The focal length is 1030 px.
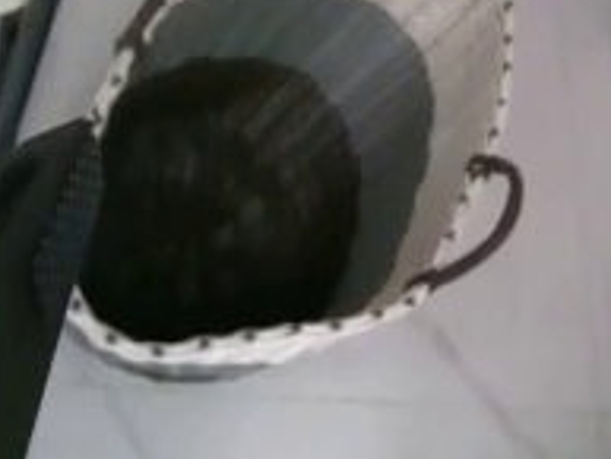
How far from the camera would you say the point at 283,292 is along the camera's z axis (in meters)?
1.232

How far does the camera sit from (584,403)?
4.624 ft

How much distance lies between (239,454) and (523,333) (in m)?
0.439

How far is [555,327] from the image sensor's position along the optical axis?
142.3cm

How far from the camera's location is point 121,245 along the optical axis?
47.75 inches

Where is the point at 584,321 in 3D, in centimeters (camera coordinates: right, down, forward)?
(40.3, 13.2, 144.5)

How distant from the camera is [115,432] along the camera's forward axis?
1170 millimetres

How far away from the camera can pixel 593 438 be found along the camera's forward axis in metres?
1.403

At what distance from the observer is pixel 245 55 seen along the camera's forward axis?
1180mm

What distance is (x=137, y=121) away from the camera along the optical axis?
1211 mm

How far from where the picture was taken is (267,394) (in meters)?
1.248

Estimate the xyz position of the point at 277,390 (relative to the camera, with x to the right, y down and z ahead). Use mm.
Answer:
(-30, 193, 1254)

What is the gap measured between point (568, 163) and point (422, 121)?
1.644 feet

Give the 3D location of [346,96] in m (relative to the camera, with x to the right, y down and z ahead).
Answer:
(0.052, -0.158, 1.205)

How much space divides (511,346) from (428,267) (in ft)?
1.901

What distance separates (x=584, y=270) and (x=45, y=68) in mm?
792
